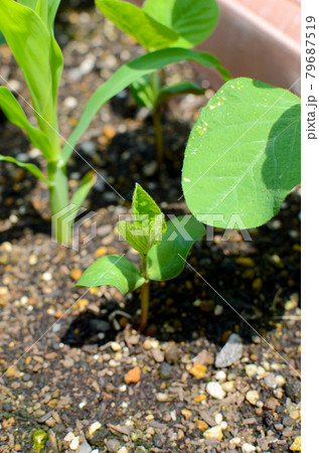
<question>How much more distant than the small pebble at (229, 351) is the green stem at (157, 123)? Answer in a sentence.</question>
<answer>The green stem at (157, 123) sits 4.7 cm further back.</answer>
<question>Please report the distance between the lens and the large green leaf at (131, 77). Answer in a sentence.</question>
<answer>The large green leaf at (131, 77) sits about 28.3 cm away.</answer>
<question>Could you estimate how far the spot at (170, 44) is from the camera? Tell me briefly.</question>
<answer>Depth: 29.3 cm.</answer>
<question>From where this photo was taken, how far away is the spot at (222, 132)? Answer in a sentence.</question>
<answer>It's 25.2 cm away.</answer>
<question>Check whether the distance from the camera to the spot at (24, 49) is below 39 cm.</question>
<answer>Yes</answer>
